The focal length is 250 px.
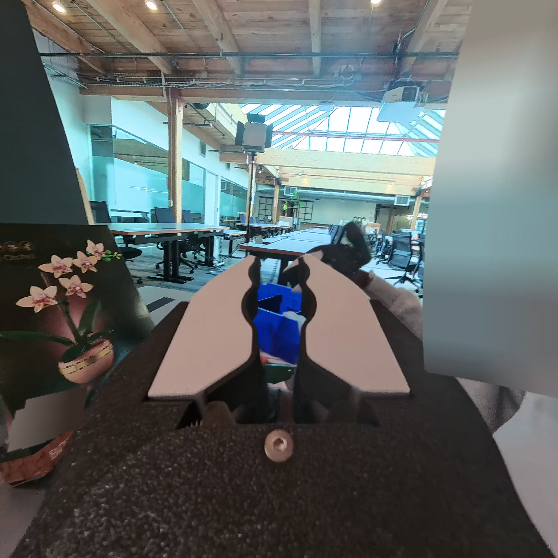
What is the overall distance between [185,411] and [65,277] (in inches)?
13.95

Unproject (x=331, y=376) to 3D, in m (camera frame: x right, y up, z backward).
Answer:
(0.014, -0.026, -0.067)

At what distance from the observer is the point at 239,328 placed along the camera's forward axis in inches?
3.25

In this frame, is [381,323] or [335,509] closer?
[335,509]

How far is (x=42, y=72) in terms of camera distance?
0.387m

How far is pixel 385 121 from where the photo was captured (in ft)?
11.862

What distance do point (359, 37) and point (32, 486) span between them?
15.427 feet

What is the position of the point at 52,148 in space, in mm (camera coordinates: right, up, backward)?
(-360, 209, -388)

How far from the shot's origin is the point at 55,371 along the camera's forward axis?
0.272 meters

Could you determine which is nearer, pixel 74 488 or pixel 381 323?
pixel 74 488

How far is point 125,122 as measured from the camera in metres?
4.891

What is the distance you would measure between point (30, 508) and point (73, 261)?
0.261 meters

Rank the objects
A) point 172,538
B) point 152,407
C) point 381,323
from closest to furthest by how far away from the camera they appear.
point 172,538 → point 152,407 → point 381,323

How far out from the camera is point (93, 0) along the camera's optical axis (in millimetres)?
2693

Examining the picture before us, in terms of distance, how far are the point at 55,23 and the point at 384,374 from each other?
19.629 ft

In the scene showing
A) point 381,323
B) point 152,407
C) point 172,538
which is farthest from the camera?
point 381,323

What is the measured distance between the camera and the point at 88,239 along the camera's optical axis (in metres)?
0.357

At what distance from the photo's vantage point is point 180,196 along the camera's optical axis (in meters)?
4.710

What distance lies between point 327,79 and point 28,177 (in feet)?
15.175

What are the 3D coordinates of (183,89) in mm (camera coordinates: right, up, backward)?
(-1647, 3284, -4204)

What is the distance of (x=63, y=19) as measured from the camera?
3.439 meters

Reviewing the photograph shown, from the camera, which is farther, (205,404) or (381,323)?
(381,323)

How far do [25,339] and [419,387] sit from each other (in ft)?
1.182
